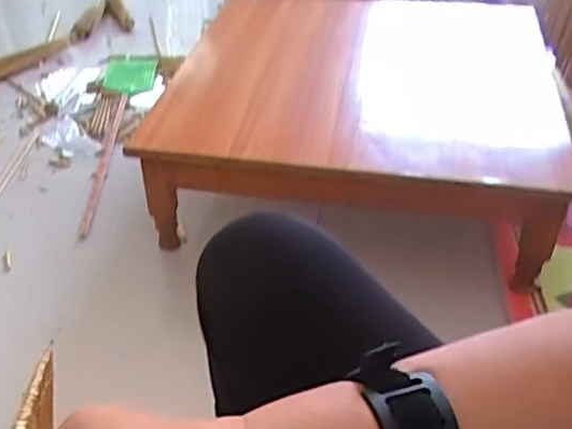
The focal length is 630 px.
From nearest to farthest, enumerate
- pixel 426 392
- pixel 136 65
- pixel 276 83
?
pixel 426 392, pixel 276 83, pixel 136 65

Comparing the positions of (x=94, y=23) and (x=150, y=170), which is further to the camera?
(x=94, y=23)

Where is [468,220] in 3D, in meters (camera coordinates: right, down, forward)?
(0.292, 0.009, 1.034)

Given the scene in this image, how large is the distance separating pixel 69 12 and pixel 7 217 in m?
0.821

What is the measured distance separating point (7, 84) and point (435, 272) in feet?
3.816

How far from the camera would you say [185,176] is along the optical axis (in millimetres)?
1036

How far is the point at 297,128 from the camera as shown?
38.68 inches

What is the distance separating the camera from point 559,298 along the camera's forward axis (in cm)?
111.0

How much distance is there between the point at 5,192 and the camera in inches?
50.03

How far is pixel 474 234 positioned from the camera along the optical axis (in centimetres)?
106.0

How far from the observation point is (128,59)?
170.2 centimetres

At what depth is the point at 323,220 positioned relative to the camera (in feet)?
3.542

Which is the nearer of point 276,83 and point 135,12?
point 276,83

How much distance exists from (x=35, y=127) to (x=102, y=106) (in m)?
0.167

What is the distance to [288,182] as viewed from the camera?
101.8cm

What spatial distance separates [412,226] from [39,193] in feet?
2.430

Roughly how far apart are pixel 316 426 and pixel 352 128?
2.581ft

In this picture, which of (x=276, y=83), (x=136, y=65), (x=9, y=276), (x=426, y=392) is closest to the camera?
(x=426, y=392)

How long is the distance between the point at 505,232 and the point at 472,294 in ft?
0.594

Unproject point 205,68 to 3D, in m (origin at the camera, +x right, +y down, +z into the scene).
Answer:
(-0.135, -0.245, 1.054)

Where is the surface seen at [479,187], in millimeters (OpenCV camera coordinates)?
(292, -42, 974)

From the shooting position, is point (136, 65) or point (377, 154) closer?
point (377, 154)

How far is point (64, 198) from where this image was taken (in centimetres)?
123.2
